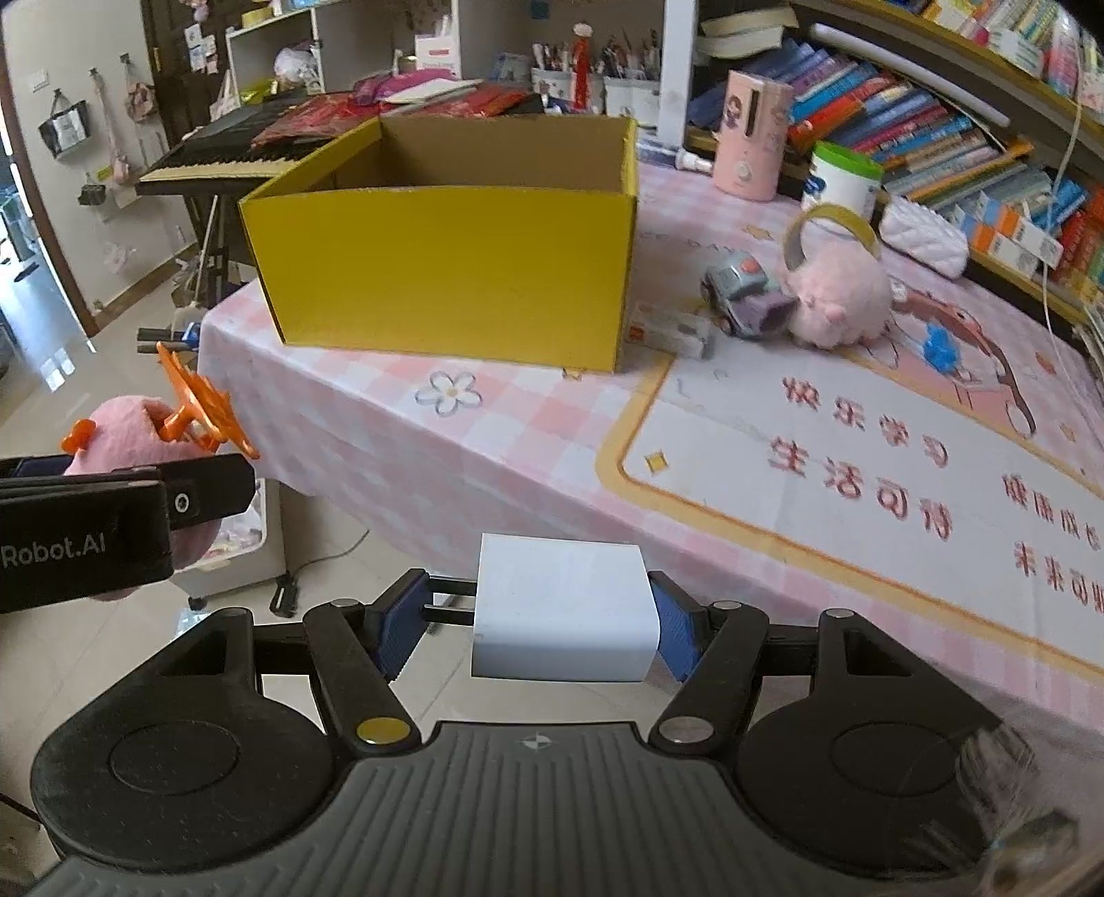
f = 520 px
Operator: If the white block at <561, 611> tows the pink cylinder at <757, 107> behind it, which way is the pair heading in the image, right or left?
Robot: left
Operator: To push the pink cylinder at <757, 107> toward the white block at <561, 611>, should I put my hand on the left or right side of the pink cylinder at <757, 107>, as seen from the camera?
Robot: right
Operator: If you crop this photo a little at a time from the bottom edge, which of the pink cylinder at <757, 107> or the white block at <561, 611> gets cut off first?
Robot: the white block
Operator: Which would a tape measure from the camera show a smaller reading for, the white block at <561, 611> or the pink cylinder at <757, 107>?
Robot: the white block
Operator: If the left arm grips the white block at <561, 611> across its width and the right arm grips the pink cylinder at <757, 107> the same way, which arm's gripper is open wider, right arm or left arm?
Robot: right arm
